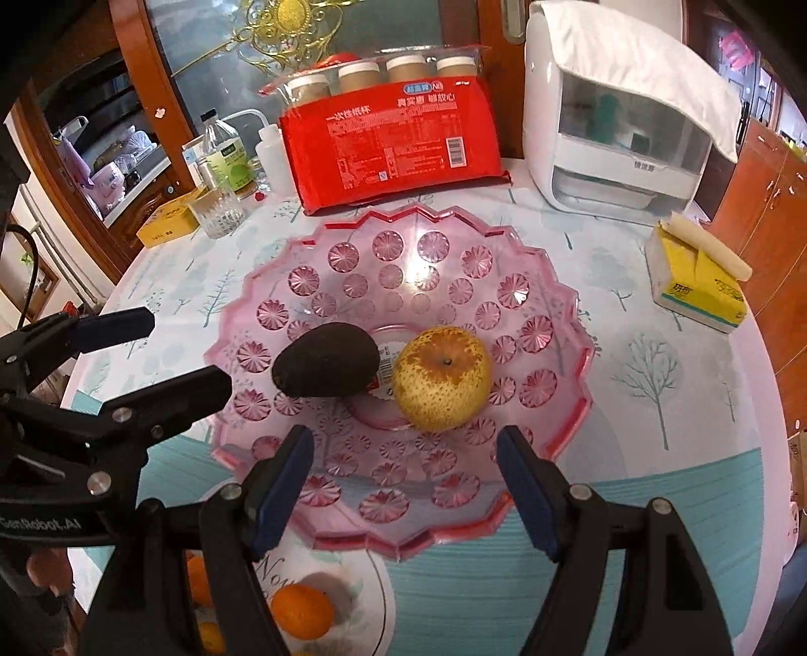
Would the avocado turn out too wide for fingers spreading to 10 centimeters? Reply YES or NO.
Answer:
NO
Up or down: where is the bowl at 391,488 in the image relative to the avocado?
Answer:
down
